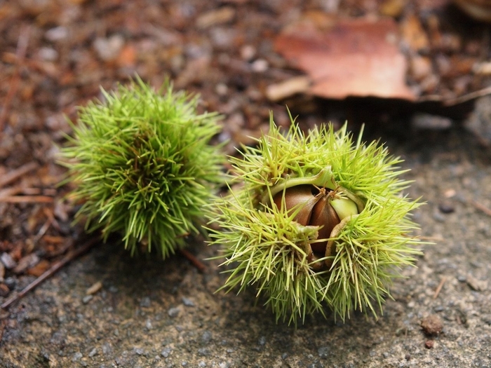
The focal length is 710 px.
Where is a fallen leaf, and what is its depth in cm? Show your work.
Location: (348, 57)
Endpoints: (276, 39), (405, 71)
Size in the image = sqrt((405 - 276)^2 + (71 - 39)^2) = 133 px
True size: about 5.5 cm
Distance = focal length * true size / size in the image = 710 * 5.5 / 133 = 29.4 cm
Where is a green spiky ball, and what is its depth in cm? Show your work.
Location: (294, 242)
Endpoints: (217, 202), (416, 244)
Size in the image = sqrt((416 - 217)^2 + (244 - 202)^2) = 203 px
True size: about 6.2 cm
Distance = focal length * true size / size in the image = 710 * 6.2 / 203 = 21.7 cm
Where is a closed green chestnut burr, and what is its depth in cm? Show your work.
Location: (144, 166)
Endpoints: (131, 82), (163, 257)
Size in the image = sqrt((163 - 131)^2 + (257 - 82)^2) = 178 px
True size: about 5.8 cm
Distance = focal length * true size / size in the image = 710 * 5.8 / 178 = 23.1 cm
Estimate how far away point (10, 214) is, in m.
0.259
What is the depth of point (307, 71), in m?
0.291
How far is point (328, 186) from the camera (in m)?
0.216
